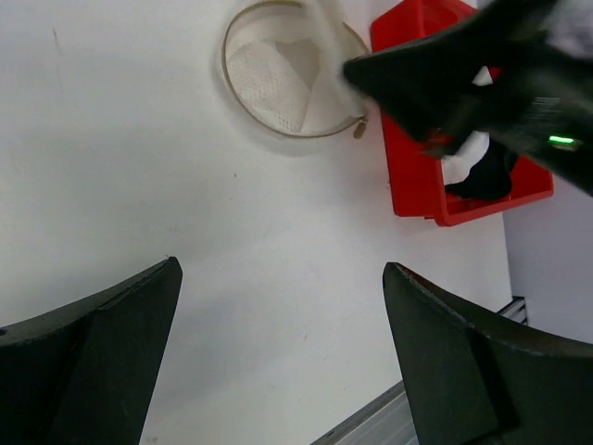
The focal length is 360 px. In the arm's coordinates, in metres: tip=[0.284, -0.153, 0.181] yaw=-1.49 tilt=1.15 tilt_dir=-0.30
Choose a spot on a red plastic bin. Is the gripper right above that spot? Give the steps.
Red plastic bin: at (419, 194)
Going straight down, the gripper lands at: (147, 268)
Error right in the image: about 0.303 m
Error up in the image: about 0.096 m
Image right, in the arm's axes = (cos(yaw), sin(yaw)) = (cos(-1.49), sin(-1.49)) = (0.081, -0.997)
Image up, in the arm's axes = (-sin(yaw), cos(yaw)) = (0.997, 0.081)
Move = error right * image right + error up * image up = 0.303 * (0.081, -0.997) + 0.096 * (0.997, 0.081) = (0.120, -0.294) m
New position = tip + move = (0.284, -0.153) + (0.120, -0.294) = (0.404, -0.447) m
Distance to move = sqrt(0.120^2 + (-0.294)^2) = 0.318 m
Lined up (within 0.02 m)? 0.318 >= 0.02, so no
